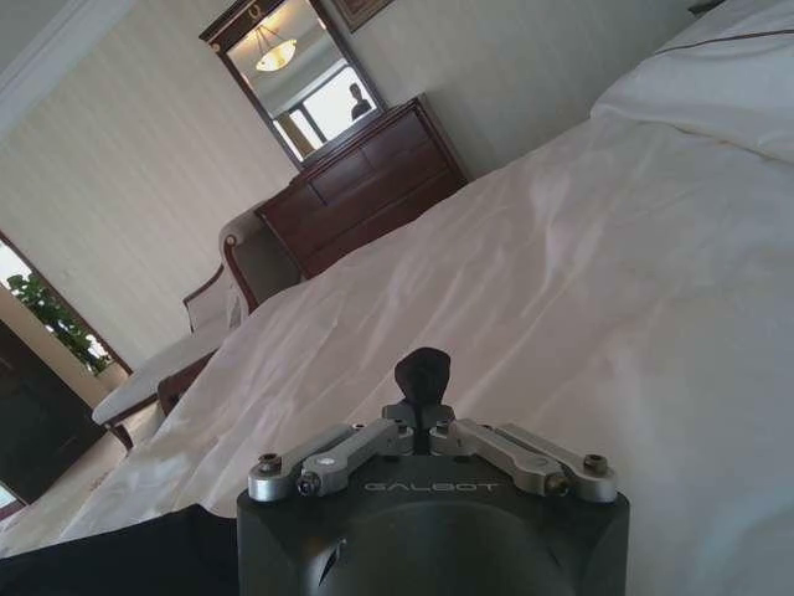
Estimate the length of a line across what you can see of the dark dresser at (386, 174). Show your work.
Physical span: about 110.7 cm
Endpoints: (284, 242), (442, 137)
Span in the image = sqrt((442 - 284)^2 + (242 - 137)^2) = 190 px
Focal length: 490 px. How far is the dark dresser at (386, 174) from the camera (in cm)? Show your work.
Distance from the camera = focal length * physical span / span in the image = 490 * 110.7 / 190 = 285.5 cm
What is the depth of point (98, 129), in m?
3.262
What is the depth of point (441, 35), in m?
2.771
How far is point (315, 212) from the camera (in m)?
2.828
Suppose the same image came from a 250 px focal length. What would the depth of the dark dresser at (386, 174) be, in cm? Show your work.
Distance from the camera = focal length * physical span / span in the image = 250 * 110.7 / 190 = 145.7 cm
